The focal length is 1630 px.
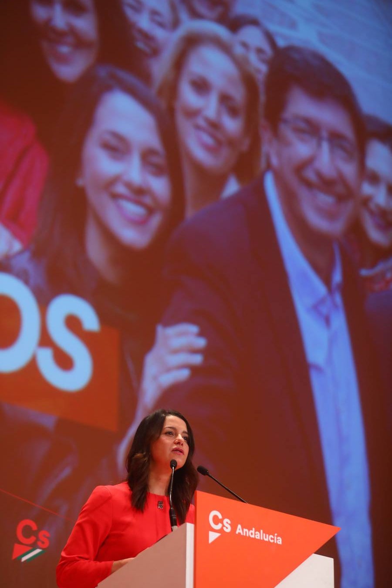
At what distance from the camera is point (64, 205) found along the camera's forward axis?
780 centimetres

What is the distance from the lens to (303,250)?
9.63m

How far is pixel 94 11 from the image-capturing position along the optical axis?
336 inches

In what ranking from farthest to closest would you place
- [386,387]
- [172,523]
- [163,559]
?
[386,387], [172,523], [163,559]

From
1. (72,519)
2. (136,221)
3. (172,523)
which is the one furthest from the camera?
(136,221)

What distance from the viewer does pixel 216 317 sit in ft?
28.2

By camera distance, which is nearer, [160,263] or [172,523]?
[172,523]

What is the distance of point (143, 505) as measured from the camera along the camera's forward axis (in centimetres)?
524

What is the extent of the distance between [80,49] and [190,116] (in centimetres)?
97

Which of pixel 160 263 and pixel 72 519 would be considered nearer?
pixel 72 519

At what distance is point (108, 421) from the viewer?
24.5 feet

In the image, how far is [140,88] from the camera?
869cm

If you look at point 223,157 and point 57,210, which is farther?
point 223,157

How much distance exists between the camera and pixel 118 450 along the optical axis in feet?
24.5

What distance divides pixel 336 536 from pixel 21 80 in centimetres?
294

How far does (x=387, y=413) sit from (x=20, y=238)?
321cm

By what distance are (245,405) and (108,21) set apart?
7.05 feet

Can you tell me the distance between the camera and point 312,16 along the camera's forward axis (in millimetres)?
10828

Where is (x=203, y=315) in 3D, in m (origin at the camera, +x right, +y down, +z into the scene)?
(0.04, 0.11, 8.50)

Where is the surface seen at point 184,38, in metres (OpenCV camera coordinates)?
(-0.07, -1.45, 9.26)

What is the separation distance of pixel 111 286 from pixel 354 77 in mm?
3708

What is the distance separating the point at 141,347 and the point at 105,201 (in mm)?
759

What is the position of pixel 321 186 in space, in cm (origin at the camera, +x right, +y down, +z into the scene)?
(77, -66, 1005)
